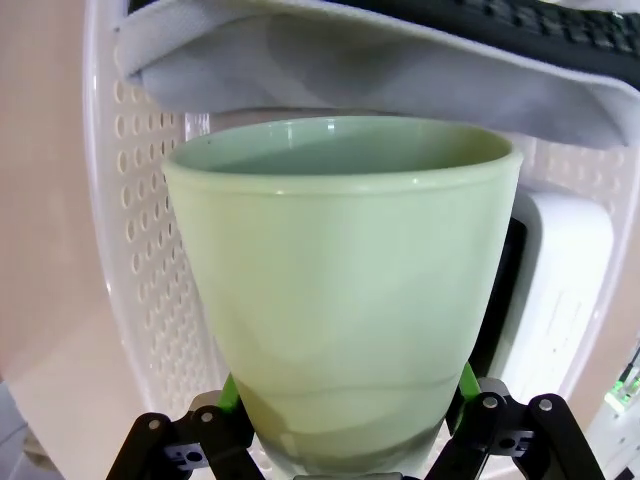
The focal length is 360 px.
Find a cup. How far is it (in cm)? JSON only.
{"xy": [340, 291], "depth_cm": 6.3}
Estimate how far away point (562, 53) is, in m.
0.073
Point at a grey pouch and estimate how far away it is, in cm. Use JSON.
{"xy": [351, 71], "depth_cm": 10.9}
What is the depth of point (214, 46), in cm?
9.0
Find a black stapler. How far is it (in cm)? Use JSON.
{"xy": [505, 299], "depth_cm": 14.8}
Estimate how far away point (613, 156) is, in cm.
19.5
